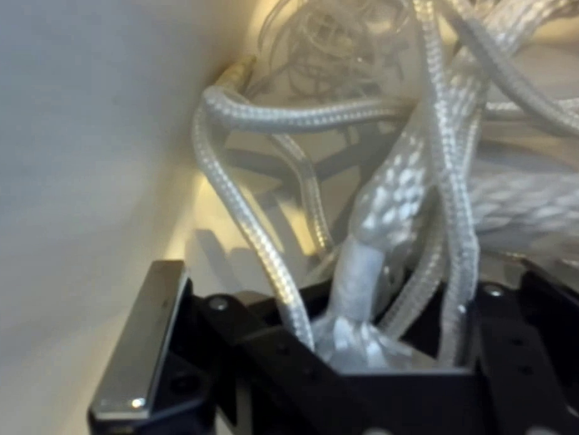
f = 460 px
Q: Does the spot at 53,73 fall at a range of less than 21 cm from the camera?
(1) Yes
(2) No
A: (1) Yes
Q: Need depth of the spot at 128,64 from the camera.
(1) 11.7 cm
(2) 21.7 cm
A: (1) 11.7 cm
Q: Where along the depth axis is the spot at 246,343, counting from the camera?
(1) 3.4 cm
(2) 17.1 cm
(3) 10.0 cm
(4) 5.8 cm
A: (3) 10.0 cm
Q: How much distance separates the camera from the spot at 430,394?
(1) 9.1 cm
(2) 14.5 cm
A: (1) 9.1 cm
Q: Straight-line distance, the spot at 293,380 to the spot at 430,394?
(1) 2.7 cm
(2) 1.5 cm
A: (1) 2.7 cm
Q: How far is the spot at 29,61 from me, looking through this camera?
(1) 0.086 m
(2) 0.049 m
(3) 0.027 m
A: (1) 0.086 m
